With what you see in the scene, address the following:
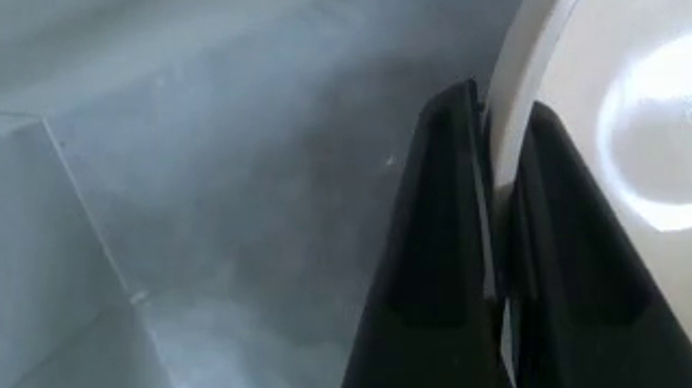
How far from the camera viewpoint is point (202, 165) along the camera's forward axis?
819mm

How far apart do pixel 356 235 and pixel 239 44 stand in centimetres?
25.9

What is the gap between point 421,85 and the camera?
0.826m

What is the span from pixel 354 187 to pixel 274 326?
19.0cm

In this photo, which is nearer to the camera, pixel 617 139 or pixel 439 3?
pixel 617 139

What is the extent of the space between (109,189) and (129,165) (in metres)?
0.034

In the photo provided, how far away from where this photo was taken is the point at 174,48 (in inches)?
29.12

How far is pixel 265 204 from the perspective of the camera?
83.3 centimetres

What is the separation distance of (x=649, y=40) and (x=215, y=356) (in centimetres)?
75.4

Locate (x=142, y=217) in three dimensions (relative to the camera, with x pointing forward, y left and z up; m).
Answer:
(0.821, 0.224, -0.025)

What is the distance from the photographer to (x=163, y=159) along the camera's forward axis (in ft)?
2.667

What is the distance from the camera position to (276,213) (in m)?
0.837

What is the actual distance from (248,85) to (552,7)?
707 millimetres

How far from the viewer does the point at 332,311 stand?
86.7 centimetres

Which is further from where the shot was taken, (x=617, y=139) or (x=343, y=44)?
(x=343, y=44)

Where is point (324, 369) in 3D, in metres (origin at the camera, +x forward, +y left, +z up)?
(0.878, 0.023, -0.212)

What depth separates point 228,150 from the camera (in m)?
0.820

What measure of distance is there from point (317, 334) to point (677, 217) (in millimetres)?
706

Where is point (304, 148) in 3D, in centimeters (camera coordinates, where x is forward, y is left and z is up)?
(82.8, 4.5, 5.3)

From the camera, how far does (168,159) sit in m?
0.813
